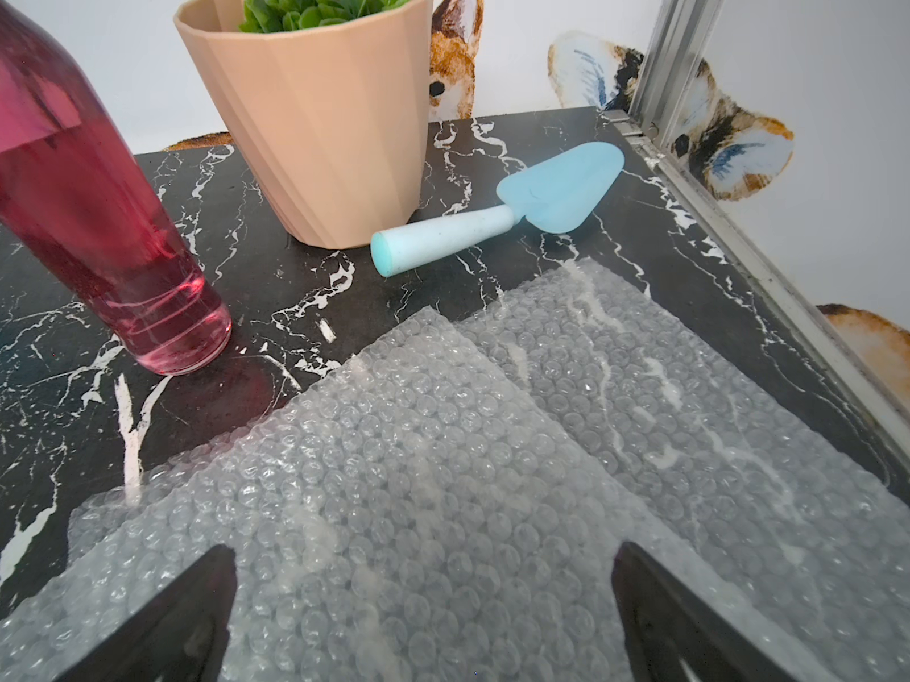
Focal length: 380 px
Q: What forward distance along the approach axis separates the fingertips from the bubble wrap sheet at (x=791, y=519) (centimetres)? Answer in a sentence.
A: Looking down the gripper's axis, the fingertips are behind the bubble wrap sheet at (x=791, y=519) by 4.6 centimetres.
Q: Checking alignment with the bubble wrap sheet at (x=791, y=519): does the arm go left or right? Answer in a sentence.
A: The lateral correction needed for the bubble wrap sheet at (x=791, y=519) is to the right.
